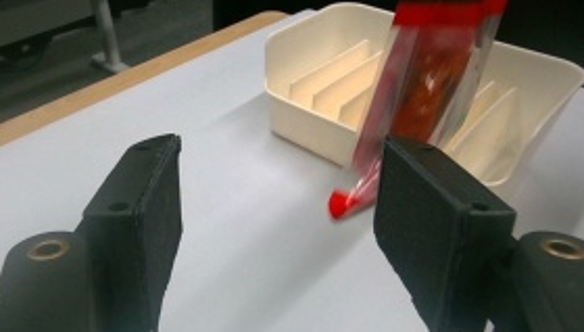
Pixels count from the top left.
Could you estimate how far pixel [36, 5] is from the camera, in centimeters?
~162.8 centimeters.
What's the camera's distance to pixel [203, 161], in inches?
~16.4 inches.
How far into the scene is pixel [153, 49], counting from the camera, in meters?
~2.131 meters.
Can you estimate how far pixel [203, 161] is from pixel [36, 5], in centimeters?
~160.3 centimeters.
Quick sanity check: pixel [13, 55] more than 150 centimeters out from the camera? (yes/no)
Yes.
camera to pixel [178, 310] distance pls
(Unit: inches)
~11.4 inches.
